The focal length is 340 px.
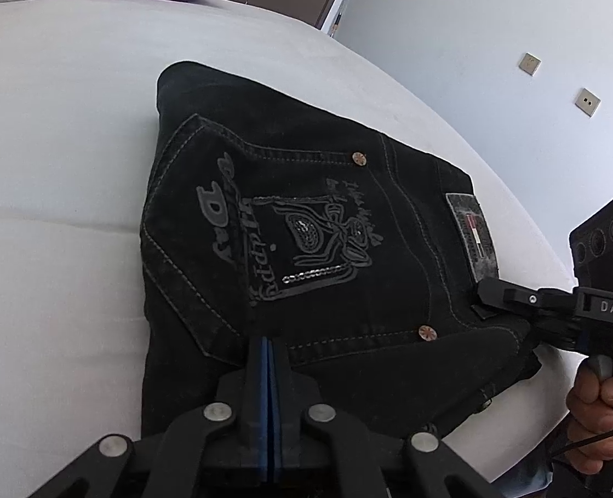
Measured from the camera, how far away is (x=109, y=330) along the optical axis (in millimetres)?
106

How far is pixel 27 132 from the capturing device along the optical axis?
0.149 metres

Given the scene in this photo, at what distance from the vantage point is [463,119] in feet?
4.222

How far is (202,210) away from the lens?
13.0 centimetres

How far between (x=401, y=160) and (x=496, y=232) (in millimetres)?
159

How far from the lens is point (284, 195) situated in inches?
6.84

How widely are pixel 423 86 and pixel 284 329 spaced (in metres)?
1.725

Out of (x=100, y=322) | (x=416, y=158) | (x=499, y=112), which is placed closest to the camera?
(x=100, y=322)

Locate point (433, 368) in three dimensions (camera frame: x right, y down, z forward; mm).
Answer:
(58, 52, 135)

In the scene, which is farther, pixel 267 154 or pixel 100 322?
pixel 267 154

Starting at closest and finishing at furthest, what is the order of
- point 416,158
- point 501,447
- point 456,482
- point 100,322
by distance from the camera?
1. point 456,482
2. point 100,322
3. point 501,447
4. point 416,158

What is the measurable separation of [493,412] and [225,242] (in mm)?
176

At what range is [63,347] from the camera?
0.093m

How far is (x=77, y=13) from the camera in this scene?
0.364 meters

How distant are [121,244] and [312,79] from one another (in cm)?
39.8

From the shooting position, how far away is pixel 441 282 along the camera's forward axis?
18.5cm

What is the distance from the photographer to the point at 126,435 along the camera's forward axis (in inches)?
3.34

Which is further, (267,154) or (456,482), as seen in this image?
(267,154)

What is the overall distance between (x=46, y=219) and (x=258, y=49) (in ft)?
1.530

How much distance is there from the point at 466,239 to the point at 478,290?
47 mm

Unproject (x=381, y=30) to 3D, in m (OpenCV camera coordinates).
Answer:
(0.524, -1.370, 1.759)

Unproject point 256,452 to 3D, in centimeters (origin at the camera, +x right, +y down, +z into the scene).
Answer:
(-1.0, 4.5, 6.3)

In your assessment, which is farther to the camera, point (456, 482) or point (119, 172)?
point (119, 172)
